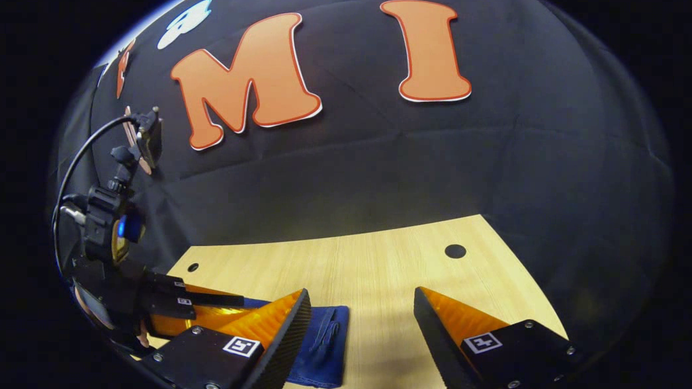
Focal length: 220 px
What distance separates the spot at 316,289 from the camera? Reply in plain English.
The spot at 316,289 is at a depth of 446 millimetres.

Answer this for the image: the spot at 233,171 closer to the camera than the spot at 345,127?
No.

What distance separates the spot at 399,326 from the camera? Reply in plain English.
The camera is separated from the spot at 399,326 by 305 millimetres.

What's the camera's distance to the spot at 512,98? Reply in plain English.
The spot at 512,98 is at a depth of 320 millimetres.

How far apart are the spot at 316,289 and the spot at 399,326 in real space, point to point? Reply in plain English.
The segment joining the spot at 316,289 and the spot at 399,326 has a length of 219 millimetres.

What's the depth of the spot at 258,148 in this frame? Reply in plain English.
The distance between the lens and the spot at 258,148 is 442 millimetres.

